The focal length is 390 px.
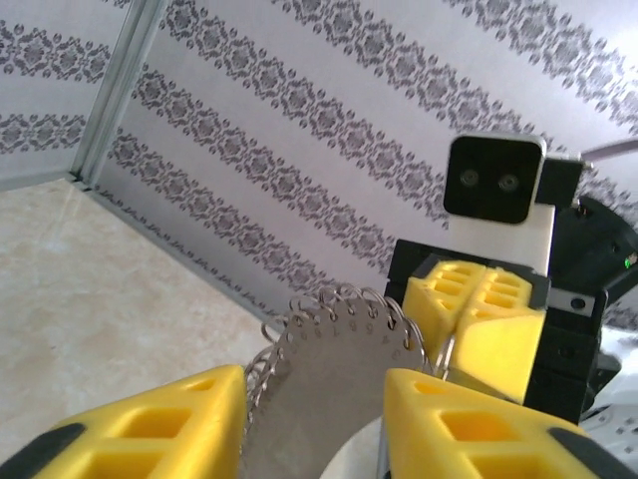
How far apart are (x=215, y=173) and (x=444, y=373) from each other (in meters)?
0.667

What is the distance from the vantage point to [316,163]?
2.240 ft

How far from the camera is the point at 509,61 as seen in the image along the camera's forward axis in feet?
1.868

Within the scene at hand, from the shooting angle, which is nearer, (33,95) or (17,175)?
(33,95)

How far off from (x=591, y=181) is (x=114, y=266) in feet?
2.443

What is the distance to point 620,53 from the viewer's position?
0.537 metres

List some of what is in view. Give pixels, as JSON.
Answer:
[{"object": "keyring", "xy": [339, 349]}]

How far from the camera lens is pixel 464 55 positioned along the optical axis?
1.903ft

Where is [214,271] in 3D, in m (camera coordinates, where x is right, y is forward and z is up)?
(-0.198, 0.797, -0.059)

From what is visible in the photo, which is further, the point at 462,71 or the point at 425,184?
the point at 425,184

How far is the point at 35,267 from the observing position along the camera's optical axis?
51.6 cm

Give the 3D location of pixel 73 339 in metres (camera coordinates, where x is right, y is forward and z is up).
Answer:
(-0.287, 0.466, -0.116)

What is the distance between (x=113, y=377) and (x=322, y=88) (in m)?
0.516

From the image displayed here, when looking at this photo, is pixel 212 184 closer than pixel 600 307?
No

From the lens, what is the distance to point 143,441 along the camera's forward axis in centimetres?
6.0

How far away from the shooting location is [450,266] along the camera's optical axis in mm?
178

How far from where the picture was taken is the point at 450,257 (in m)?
0.197

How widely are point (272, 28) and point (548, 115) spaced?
1.471 feet
